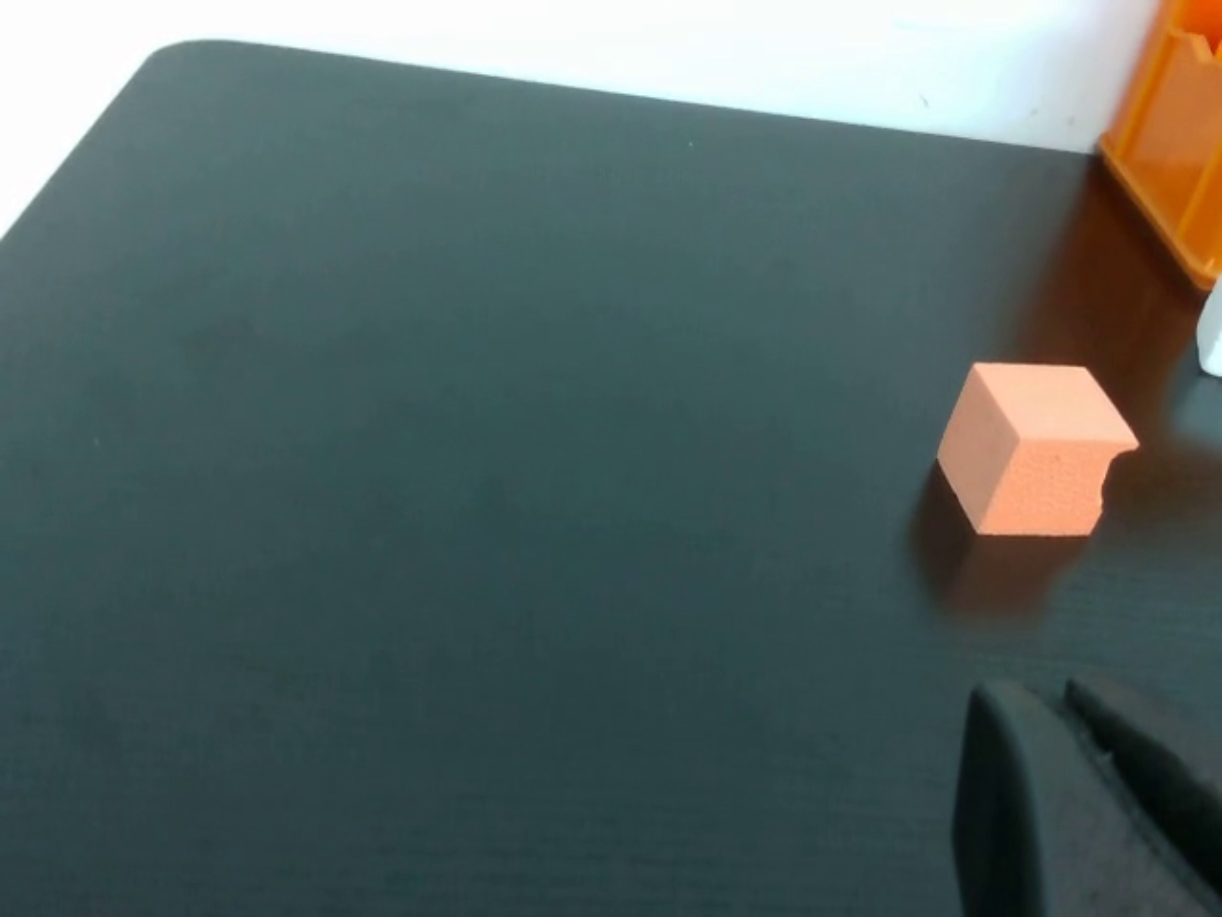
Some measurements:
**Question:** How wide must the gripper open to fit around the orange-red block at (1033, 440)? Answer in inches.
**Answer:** ~2.1 in.

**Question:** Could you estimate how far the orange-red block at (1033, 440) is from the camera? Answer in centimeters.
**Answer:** ~31.9 cm.

